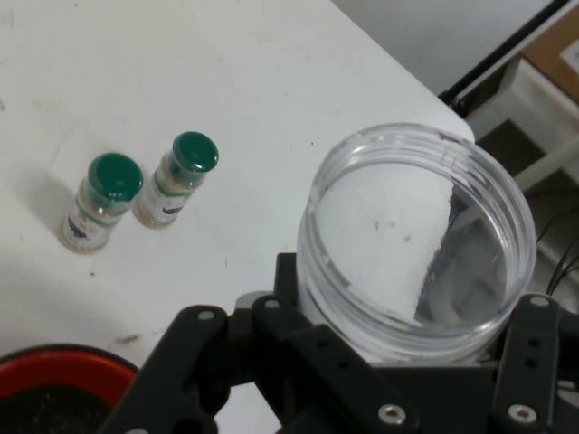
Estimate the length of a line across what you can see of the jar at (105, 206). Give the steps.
Real span ~ 3.3 cm
Edge pixels: (78, 192), (121, 214)
Apparent span = sqrt((121 - 78)**2 + (214 - 192)**2) = 48 px
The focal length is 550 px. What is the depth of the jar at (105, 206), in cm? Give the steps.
Depth = focal length * real span / apparent span = 550 * 3.3 / 48 = 37.8 cm
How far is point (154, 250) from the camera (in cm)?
48.1
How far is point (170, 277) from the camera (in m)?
0.48
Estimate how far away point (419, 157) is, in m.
0.19
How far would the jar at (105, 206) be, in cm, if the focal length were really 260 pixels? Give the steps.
Depth = focal length * real span / apparent span = 260 * 3.3 / 48 = 17.9 cm
